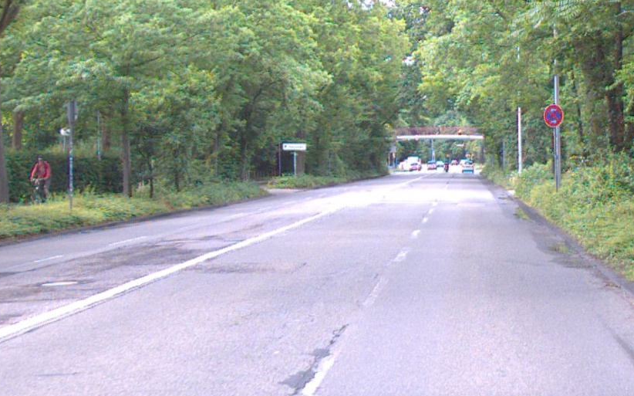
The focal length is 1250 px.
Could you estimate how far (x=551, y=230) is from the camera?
26982 millimetres

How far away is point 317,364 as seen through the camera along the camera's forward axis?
31.4 feet

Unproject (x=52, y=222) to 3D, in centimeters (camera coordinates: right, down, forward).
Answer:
(-647, 56, 3214)

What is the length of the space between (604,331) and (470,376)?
2601 mm

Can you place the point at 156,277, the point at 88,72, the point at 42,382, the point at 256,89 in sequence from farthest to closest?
1. the point at 256,89
2. the point at 88,72
3. the point at 156,277
4. the point at 42,382

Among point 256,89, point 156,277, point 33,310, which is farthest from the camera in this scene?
point 256,89

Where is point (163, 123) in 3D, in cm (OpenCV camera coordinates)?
(-557, -264, 4691)

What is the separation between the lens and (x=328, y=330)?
37.5 ft

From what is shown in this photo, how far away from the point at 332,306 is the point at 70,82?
32553mm

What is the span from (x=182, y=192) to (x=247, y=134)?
1576 centimetres

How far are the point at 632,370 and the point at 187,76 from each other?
3915 centimetres

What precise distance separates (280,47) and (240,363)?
47.8 meters

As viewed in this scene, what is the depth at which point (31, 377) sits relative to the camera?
30.5 feet

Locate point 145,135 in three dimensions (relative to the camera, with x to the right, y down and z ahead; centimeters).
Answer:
(-606, -215, 4579)

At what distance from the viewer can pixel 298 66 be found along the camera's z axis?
67806 mm

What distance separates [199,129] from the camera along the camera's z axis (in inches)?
1933

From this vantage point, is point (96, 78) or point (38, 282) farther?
point (96, 78)

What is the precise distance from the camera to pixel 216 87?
190 ft

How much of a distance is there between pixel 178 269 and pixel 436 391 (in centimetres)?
1014

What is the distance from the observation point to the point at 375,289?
1495cm

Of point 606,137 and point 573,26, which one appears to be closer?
point 573,26

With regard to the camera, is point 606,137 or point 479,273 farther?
point 606,137

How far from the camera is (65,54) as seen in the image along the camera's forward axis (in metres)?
43.7
